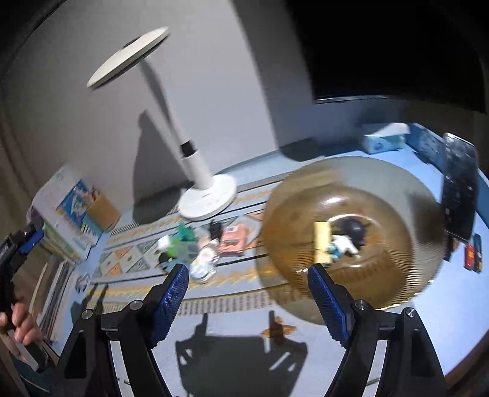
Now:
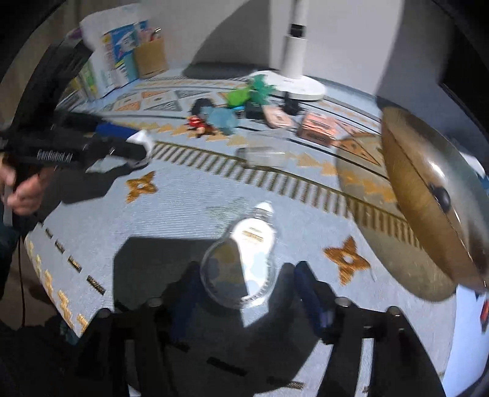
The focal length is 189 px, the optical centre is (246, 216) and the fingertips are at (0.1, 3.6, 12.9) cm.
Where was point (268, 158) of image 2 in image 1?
[212, 289]
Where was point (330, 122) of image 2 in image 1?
[239, 232]
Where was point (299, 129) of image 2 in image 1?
[220, 255]
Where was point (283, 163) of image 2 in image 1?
[221, 288]
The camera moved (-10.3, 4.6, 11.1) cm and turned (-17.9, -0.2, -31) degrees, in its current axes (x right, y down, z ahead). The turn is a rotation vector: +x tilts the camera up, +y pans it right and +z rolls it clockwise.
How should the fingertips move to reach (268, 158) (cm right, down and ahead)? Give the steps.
Match in image 1: (212, 289)
Lens distortion: too large to triangulate
Estimated depth ~ 17.8 cm
Right of the camera ~ 2.1 cm
Down from the camera ~ -5.7 cm
Offset = (right, down, depth) - fingertips = (2.1, -5.7, 17.8) - (0.1, 3.6, 12.9) = (2.0, -9.3, 4.9) cm
Between the fingers? no
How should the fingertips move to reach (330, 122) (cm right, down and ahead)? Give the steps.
Match in image 1: (239, 232)
Lens distortion: too large to triangulate
Estimated depth ~ 20.8 cm
Right of the camera ~ 11.0 cm
Down from the camera ~ -12.4 cm
Offset = (right, down, depth) - fingertips = (11.0, -12.4, 20.8) - (0.1, 3.6, 12.9) = (10.9, -16.0, 7.9) cm
Between the fingers? no
